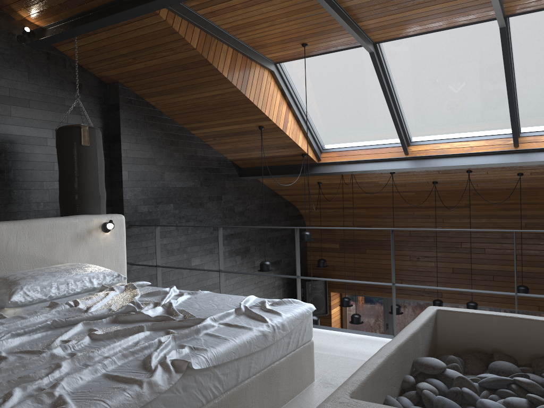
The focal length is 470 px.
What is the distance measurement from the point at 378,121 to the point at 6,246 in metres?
4.70

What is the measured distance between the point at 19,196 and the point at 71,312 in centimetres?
273

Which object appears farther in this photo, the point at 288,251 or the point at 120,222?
the point at 288,251

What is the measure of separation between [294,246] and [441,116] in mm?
4145

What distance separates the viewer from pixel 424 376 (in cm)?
210

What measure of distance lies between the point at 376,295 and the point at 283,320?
6901 millimetres

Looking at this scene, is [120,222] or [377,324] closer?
[120,222]

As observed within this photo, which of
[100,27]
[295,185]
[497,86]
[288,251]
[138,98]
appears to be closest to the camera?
[100,27]

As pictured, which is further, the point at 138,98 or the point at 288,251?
the point at 288,251

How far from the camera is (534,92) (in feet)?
17.1

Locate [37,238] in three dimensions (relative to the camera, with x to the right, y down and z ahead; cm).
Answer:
(-165, 25, 332)

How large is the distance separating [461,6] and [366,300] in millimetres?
6352

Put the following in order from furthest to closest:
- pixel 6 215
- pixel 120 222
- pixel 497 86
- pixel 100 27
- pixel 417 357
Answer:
pixel 497 86 > pixel 6 215 > pixel 100 27 > pixel 120 222 > pixel 417 357

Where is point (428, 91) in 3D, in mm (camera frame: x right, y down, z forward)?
(1876, -1336, 5651)

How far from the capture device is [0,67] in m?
4.61

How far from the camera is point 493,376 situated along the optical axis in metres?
2.09

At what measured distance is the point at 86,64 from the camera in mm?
5352

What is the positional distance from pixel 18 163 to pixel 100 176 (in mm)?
900

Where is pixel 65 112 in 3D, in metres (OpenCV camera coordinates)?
(-2.29, -1.00, 5.21)

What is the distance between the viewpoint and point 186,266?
21.5 feet

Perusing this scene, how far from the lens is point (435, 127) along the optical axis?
19.9ft

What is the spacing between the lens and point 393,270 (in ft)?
13.2

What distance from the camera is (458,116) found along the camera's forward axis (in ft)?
19.0
